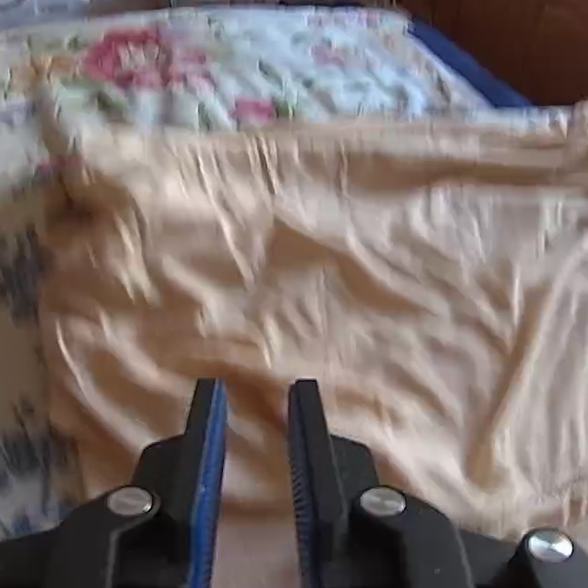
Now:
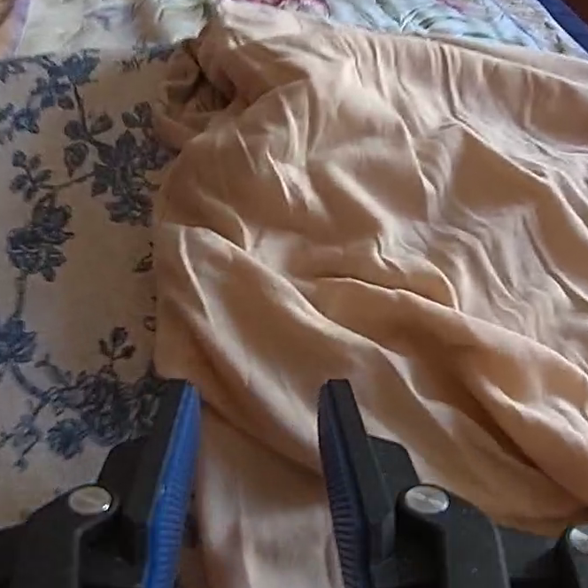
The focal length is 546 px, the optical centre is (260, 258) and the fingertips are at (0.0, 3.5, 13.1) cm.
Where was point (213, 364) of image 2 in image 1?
[90, 420]
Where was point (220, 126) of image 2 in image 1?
[77, 244]
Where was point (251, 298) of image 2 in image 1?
[112, 369]
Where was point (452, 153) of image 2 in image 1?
[265, 233]
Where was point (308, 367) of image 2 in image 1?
[158, 413]
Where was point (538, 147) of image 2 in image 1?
[351, 209]
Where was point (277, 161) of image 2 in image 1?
[120, 266]
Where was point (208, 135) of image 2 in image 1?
[69, 253]
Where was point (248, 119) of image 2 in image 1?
[97, 237]
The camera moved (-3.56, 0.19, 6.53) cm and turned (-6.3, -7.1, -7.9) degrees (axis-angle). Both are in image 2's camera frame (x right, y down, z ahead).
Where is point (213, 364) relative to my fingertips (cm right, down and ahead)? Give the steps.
In image 1: (90, 420)
Lens distortion: too large to triangulate
Estimated depth ≈ 14.7 cm
Right of the camera = (x − centre x) × depth / focal length = (213 − 260) × 14.7 / 546 = -1.3 cm
Down from the camera = (y − centre y) × depth / focal length = (364 − 258) × 14.7 / 546 = 2.9 cm
From the fingertips = (right, down, depth) − fingertips = (-1.3, 2.9, 14.7) − (0.0, 3.5, 13.1) = (-1.3, -0.6, 1.6) cm
Is that point where the fingertips would close? no
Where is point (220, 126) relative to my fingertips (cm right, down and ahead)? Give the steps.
In image 1: (77, 244)
Lens distortion: too large to triangulate
Estimated depth ≈ 17.3 cm
Right of the camera = (x − centre x) × depth / focal length = (220 − 260) × 17.3 / 546 = -1.3 cm
Down from the camera = (y − centre y) × depth / focal length = (126 − 258) × 17.3 / 546 = -4.2 cm
From the fingertips = (right, down, depth) − fingertips = (-1.3, -4.2, 17.3) − (0.0, 3.5, 13.1) = (-1.3, -7.7, 4.2) cm
Is that point where the fingertips would close? no
